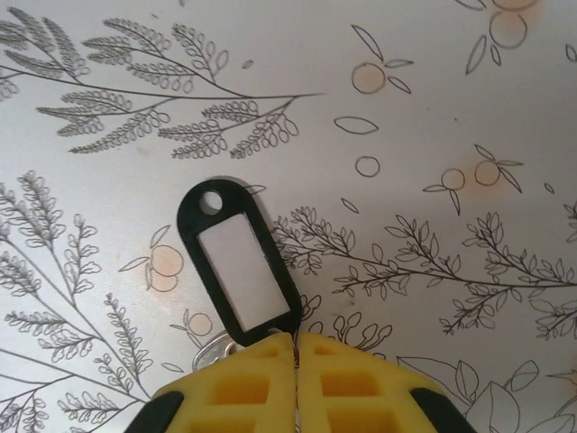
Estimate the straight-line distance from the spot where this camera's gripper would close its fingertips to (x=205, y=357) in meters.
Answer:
0.028

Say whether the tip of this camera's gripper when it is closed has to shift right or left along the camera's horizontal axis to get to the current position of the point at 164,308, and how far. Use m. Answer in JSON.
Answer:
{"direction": "left", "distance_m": 0.037}

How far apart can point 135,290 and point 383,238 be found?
7.1 cm

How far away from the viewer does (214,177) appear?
0.096 meters

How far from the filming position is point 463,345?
9.8cm

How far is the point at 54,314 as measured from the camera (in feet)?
0.333

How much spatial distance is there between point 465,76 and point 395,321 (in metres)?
0.068

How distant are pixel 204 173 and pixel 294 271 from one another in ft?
0.119

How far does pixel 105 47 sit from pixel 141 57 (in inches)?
0.41

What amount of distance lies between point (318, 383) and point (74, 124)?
0.297 feet

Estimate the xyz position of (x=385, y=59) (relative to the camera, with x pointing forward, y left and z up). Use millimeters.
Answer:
(91, -24, 41)

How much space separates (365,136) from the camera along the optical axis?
9.3 cm

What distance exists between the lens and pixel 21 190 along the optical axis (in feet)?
0.321

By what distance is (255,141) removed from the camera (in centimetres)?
9.4

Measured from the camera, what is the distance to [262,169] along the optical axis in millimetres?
95

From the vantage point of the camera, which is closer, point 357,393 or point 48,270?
point 357,393

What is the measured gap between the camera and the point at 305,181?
9.5 centimetres

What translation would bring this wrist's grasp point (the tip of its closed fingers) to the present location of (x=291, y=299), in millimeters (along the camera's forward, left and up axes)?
(4, 1, 13)

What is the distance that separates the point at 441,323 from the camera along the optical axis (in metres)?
0.098

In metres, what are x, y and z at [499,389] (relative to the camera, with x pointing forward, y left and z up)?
(0.100, -0.060, -0.049)

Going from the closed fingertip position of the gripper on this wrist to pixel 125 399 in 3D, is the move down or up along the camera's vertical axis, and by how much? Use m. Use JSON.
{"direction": "down", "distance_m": 0.019}

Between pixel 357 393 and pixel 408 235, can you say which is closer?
pixel 357 393

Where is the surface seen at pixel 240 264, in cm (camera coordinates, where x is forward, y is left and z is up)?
(9.7, 1.4, -1.3)

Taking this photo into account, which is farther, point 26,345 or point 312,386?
point 26,345
